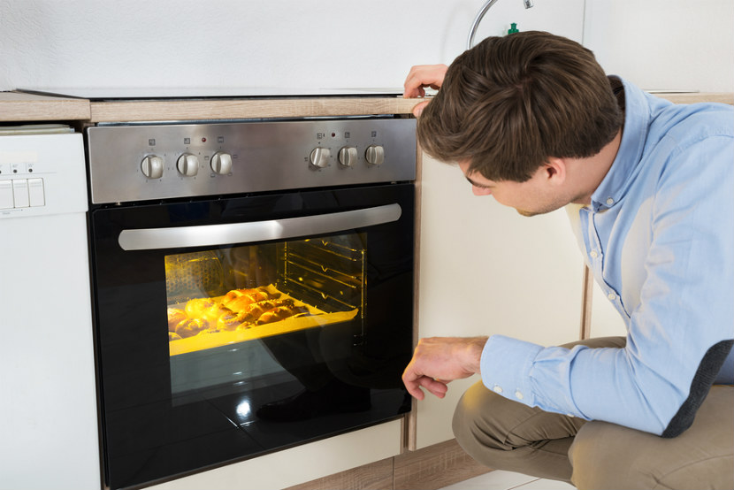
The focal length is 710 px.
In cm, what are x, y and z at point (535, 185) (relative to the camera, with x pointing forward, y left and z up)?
(98, -23, 8)

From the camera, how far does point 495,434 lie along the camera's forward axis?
52.8 inches

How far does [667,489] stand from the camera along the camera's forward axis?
0.97 m

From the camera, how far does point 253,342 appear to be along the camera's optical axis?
1.39 m

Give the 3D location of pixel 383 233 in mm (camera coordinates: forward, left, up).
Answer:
(1474, -34, 25)

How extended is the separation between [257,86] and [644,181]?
1.16 meters

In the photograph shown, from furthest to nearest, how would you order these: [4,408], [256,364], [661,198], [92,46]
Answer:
1. [92,46]
2. [256,364]
3. [4,408]
4. [661,198]

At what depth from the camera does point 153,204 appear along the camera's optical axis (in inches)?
47.9

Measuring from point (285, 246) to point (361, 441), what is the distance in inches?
19.4

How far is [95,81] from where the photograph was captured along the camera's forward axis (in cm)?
168

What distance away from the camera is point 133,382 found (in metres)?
1.26

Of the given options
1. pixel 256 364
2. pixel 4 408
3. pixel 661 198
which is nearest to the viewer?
pixel 661 198

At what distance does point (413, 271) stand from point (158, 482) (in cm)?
66

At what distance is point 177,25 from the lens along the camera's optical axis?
1.75 meters

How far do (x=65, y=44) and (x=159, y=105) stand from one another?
0.61 meters

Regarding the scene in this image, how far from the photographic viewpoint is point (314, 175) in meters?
1.35

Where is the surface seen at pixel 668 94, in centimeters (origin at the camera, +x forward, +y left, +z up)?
(182, -77, 39)

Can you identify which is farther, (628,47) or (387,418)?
(628,47)

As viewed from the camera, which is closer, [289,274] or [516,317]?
[289,274]

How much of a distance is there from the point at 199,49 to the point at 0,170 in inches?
32.6

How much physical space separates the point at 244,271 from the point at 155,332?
194mm

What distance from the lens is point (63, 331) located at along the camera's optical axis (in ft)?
3.88

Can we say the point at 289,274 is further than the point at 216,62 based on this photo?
No
